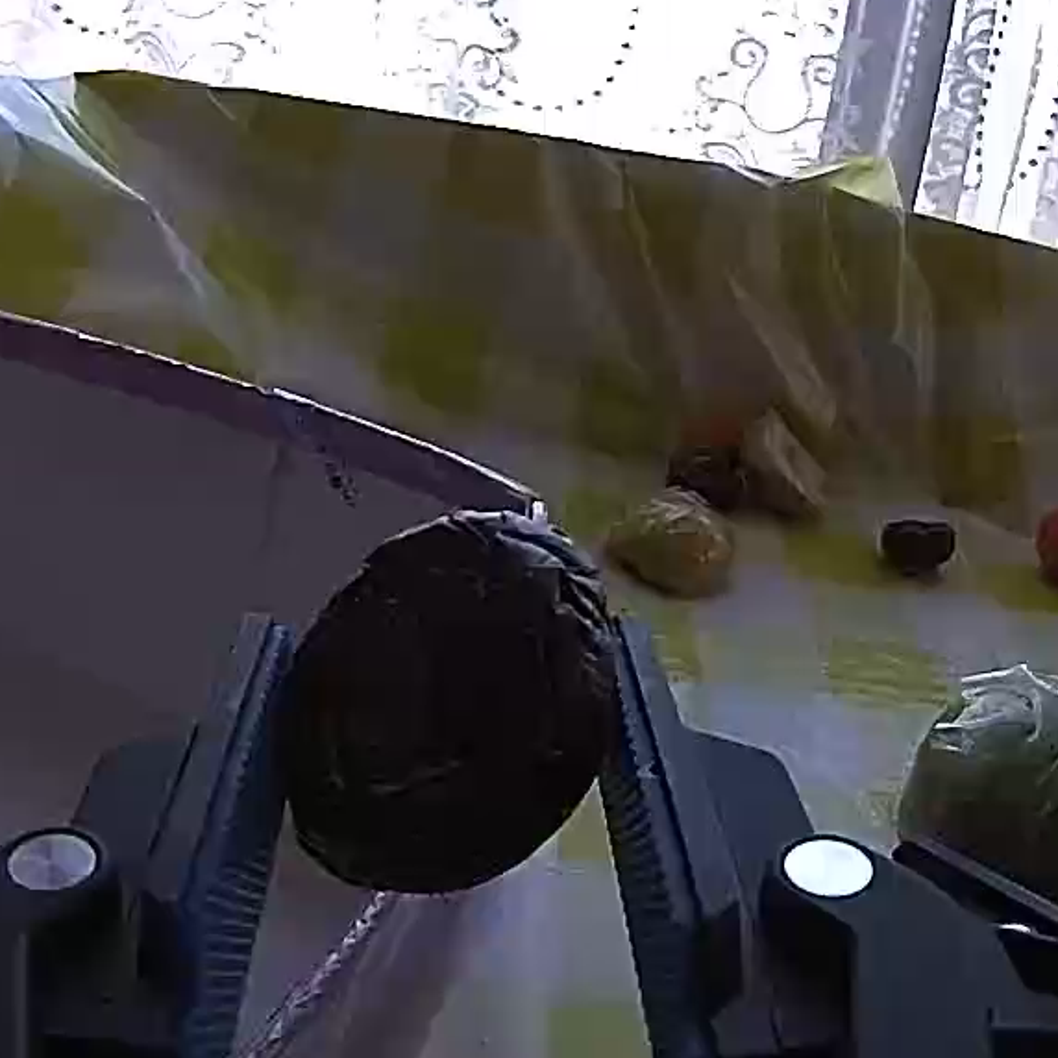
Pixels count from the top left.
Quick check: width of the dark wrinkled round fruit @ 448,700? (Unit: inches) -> That'd be about 1.3 in.
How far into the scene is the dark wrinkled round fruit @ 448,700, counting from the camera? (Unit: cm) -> Around 11.0 cm.
